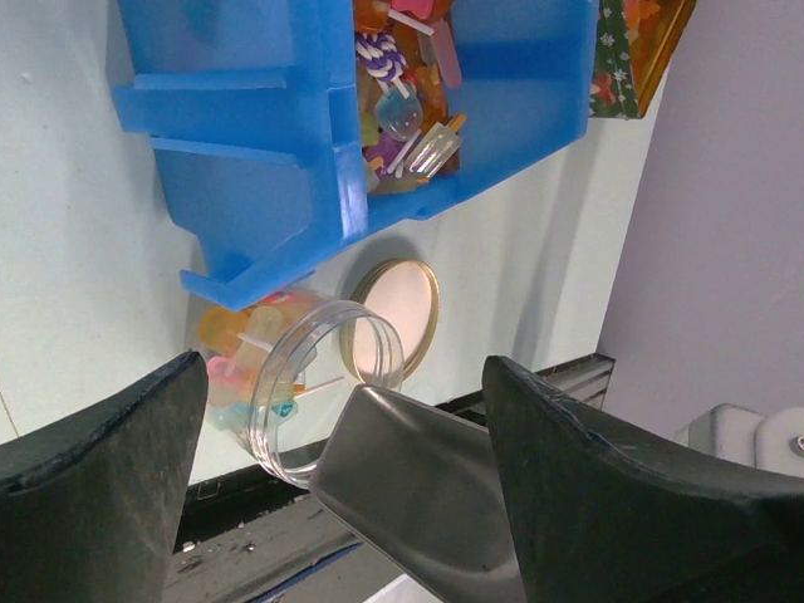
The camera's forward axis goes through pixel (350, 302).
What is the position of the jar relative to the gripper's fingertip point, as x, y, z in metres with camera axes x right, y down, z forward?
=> (-0.025, 0.012, 0.067)
